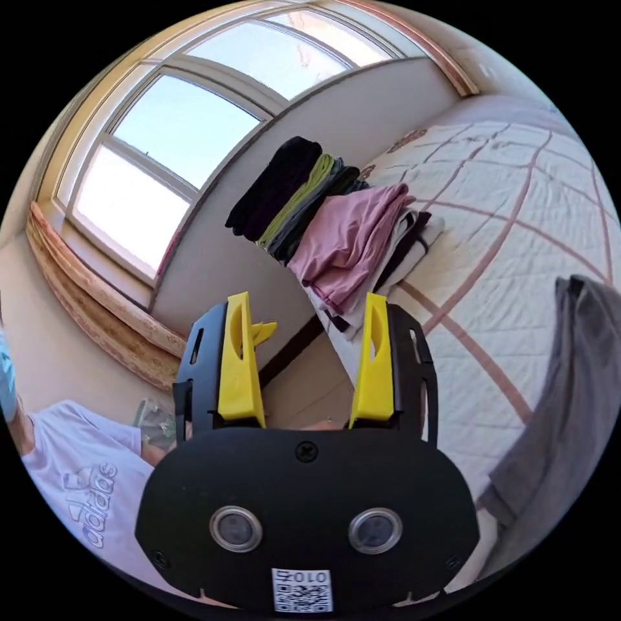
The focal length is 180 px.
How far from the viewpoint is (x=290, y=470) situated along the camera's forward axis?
0.131 feet

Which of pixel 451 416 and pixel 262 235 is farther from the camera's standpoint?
pixel 262 235

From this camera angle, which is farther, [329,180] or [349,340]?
[329,180]

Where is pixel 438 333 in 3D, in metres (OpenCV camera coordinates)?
(0.152, 0.020, 0.187)

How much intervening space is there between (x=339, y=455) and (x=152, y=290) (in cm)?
145.4

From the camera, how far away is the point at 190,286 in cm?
102.5

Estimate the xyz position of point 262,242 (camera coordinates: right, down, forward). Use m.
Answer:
(-0.153, -0.228, 0.521)

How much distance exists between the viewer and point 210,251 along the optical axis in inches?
37.69

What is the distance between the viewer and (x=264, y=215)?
474 millimetres

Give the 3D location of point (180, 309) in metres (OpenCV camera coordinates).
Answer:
(-0.916, -0.052, 1.077)

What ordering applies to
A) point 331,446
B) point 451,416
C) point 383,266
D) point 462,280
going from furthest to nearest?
1. point 383,266
2. point 462,280
3. point 451,416
4. point 331,446

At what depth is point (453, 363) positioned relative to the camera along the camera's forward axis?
0.158m

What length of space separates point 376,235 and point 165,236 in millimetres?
1324

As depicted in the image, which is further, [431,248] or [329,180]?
[329,180]

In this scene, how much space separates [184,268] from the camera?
37.92 inches

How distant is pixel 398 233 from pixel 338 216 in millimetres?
142

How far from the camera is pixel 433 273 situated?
227mm

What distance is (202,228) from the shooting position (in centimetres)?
87.8

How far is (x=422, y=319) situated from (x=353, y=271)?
4.67 inches

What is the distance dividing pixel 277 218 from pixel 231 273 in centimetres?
69.1

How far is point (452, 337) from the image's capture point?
0.170 meters

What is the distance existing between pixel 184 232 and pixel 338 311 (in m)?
1.115

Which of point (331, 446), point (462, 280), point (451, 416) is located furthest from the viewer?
point (462, 280)
